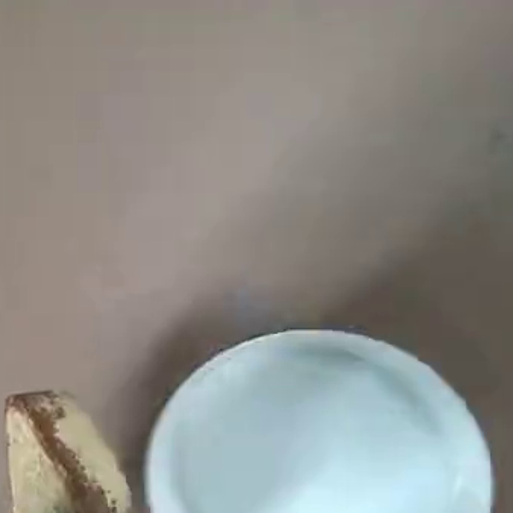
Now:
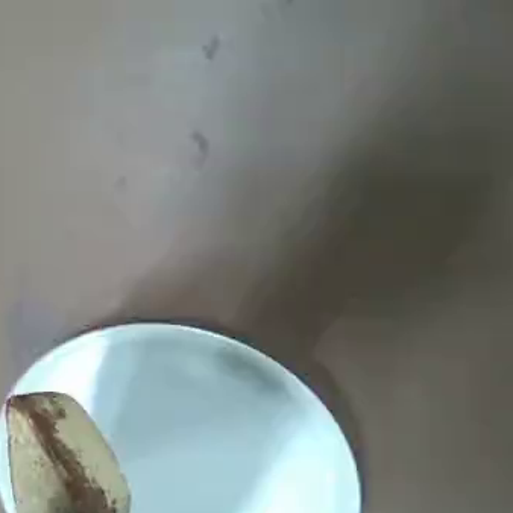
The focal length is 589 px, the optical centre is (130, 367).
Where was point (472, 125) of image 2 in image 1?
out of view
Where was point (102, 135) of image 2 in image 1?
[371, 175]
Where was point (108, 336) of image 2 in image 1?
[314, 338]
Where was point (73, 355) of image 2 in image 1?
[274, 346]
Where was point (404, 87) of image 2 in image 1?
out of view
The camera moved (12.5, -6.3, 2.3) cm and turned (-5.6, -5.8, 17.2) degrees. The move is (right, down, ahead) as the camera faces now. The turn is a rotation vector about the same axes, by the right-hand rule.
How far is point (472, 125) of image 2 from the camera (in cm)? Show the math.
Match in image 1: out of view, so can't triangulate
Depth ≈ 21.4 cm
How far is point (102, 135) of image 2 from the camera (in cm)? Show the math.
Match in image 1: (371, 175)
Lens distortion: small
With the camera's turn undone = (371, 175) rotated by (5.6, 5.8, -17.2) degrees = (371, 21)
Disparity in x = 371 − 102 = 269 px
Pixels from centre = 371 − 130 = 241 px
Depth = (focal length × move right − pixels from centre × move ahead) ÷ disparity = (589 × 12.5 − 241 × 2.3) ÷ 269 = (7362.5 − 554.3) ÷ 269 = 6808.2 ÷ 269 = 25.3 cm
